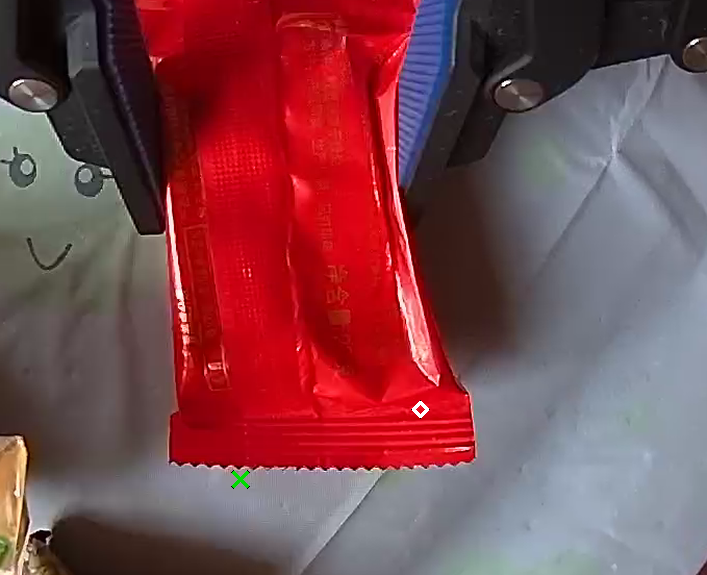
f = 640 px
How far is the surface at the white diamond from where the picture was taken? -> Around 0.112 m.
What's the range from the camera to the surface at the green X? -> Around 0.144 m.
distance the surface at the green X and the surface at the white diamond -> Around 0.055 m.
